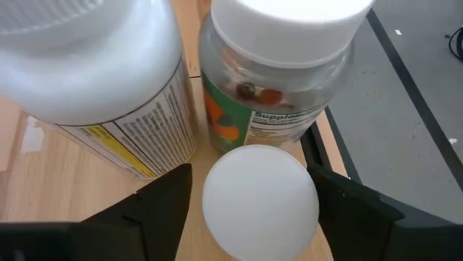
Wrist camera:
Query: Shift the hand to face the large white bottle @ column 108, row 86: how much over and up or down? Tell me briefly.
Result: Slide 1.9 in to the left and 1.7 in up.
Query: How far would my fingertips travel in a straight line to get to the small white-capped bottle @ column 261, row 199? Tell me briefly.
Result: Approximately 0.9 in.
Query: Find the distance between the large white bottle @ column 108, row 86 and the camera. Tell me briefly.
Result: It's 2.8 in away.
